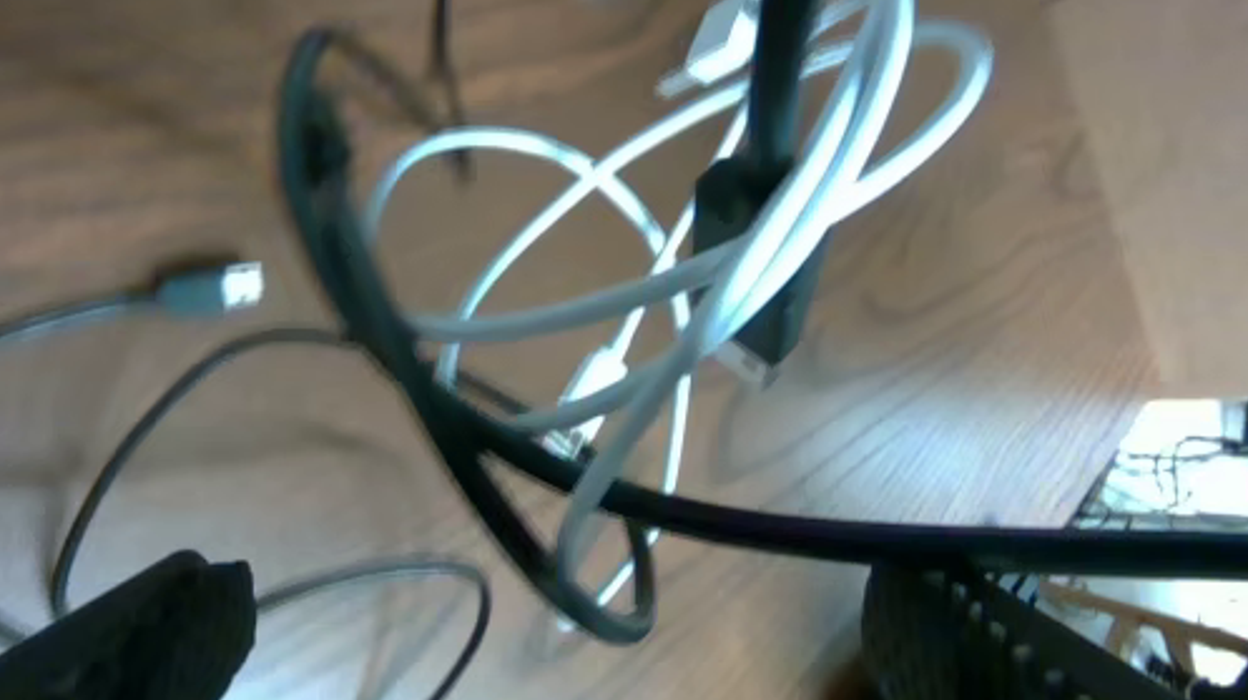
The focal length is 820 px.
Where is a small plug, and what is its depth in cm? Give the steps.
Pixel: (214, 289)
Endpoints: (157, 298), (261, 285)
Size in the image = √((261 - 157)² + (298 - 285)²) = 105 px
Real size ≈ 3.6 cm
Depth = focal length × real size / size in the image = 820 × 3.6 / 105 = 28.1 cm
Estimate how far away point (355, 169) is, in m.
0.339
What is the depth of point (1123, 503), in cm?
261.2
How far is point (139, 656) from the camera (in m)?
0.079
